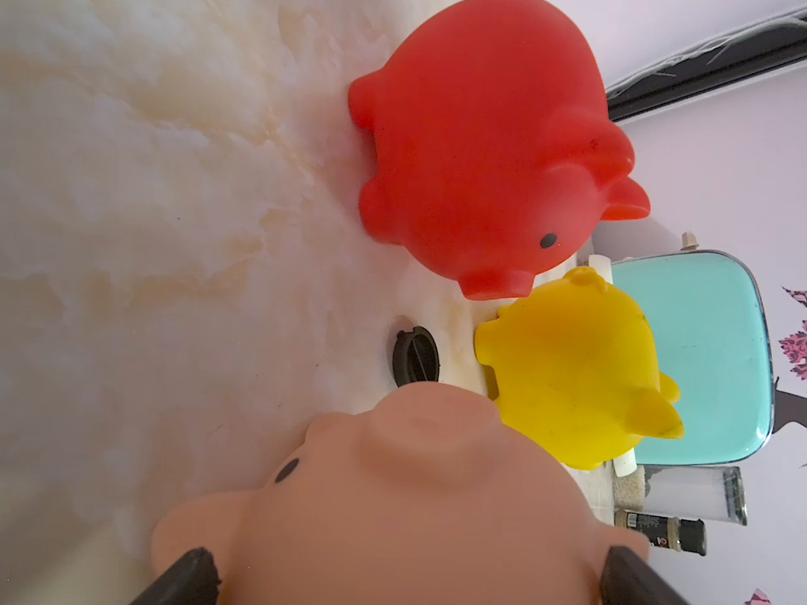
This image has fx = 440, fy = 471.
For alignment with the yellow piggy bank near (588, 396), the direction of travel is right.
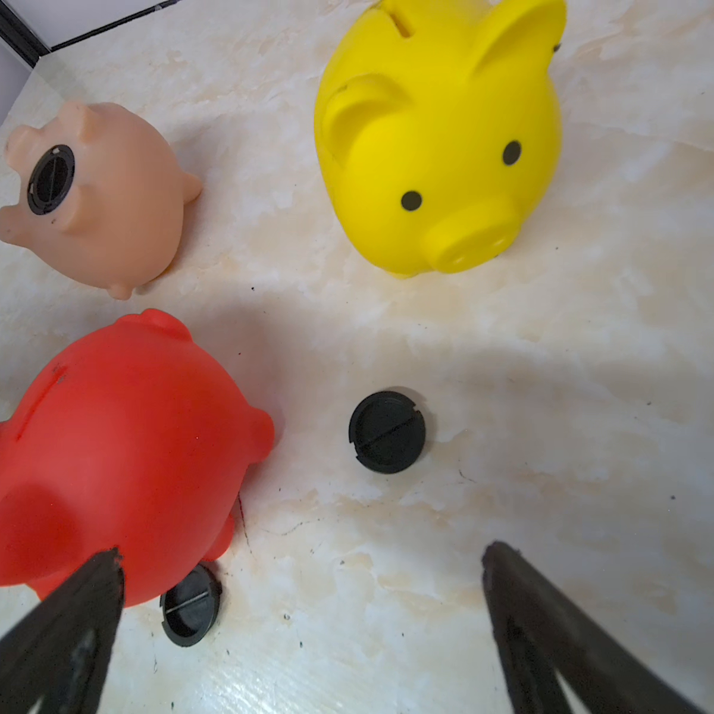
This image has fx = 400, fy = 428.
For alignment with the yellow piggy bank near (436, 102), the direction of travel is right.
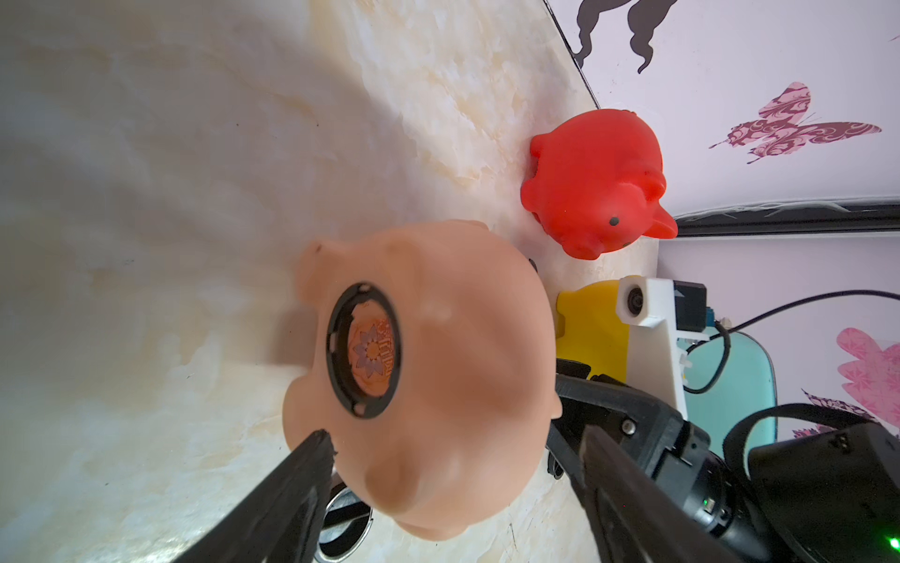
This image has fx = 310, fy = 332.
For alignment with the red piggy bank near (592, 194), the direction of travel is right.
